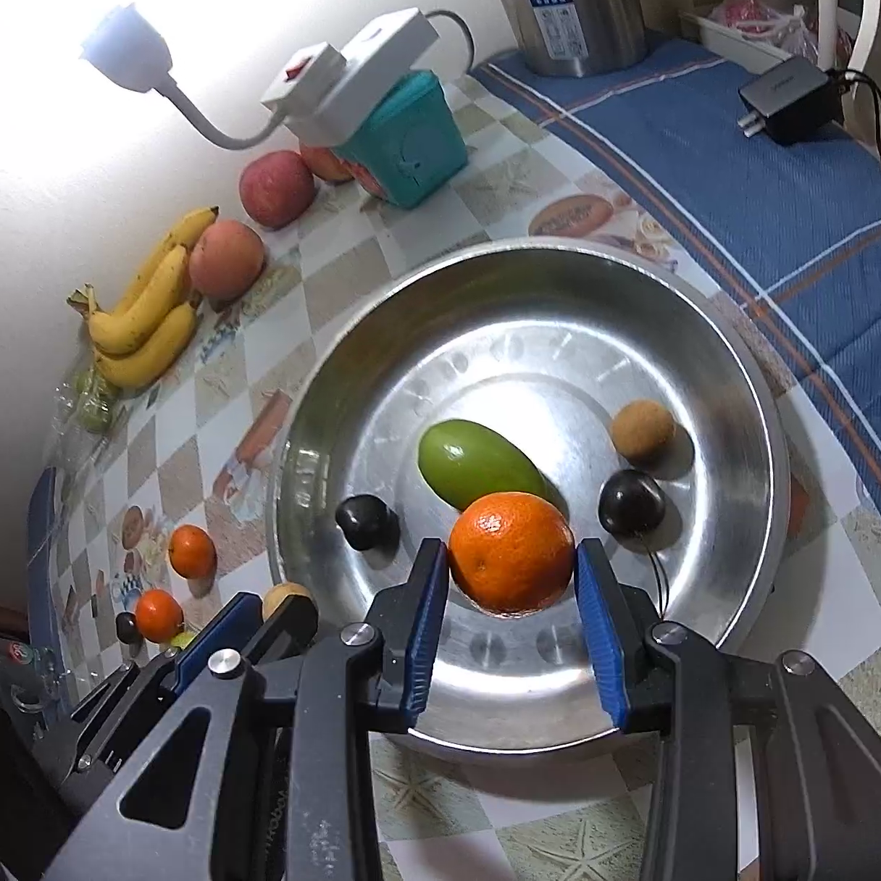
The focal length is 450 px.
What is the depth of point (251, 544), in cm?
24.1
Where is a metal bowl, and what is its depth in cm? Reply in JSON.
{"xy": [535, 339], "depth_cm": 22.1}
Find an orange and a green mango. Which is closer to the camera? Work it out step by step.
Orange: pixel (510, 545), depth ≈ 11.1 cm
Green mango: pixel (466, 460), depth ≈ 17.6 cm
Compare the depths: 11.1 < 17.6
Answer: orange
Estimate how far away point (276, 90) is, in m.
0.172
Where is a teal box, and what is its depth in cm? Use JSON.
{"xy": [406, 150], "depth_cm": 24.9}
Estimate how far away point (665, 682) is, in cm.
6.8
